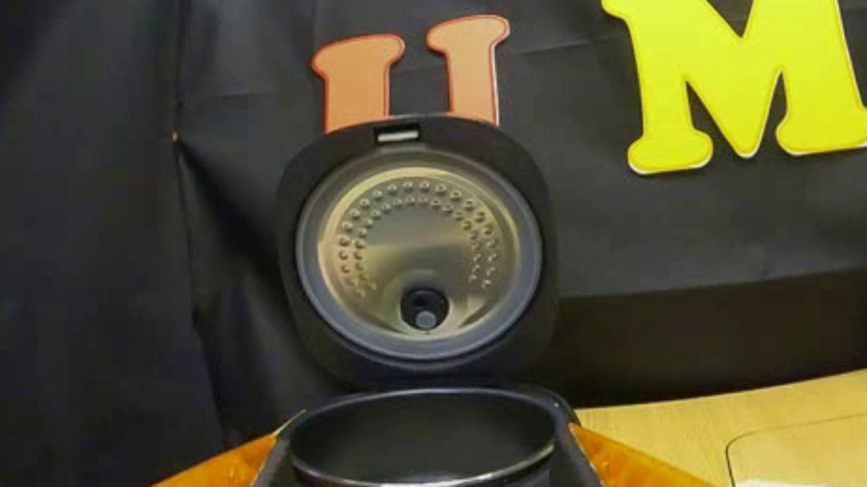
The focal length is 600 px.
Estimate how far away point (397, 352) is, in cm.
47.2
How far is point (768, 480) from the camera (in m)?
0.432
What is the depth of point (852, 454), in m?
0.428
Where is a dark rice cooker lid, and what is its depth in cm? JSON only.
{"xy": [416, 237], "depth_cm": 46.5}
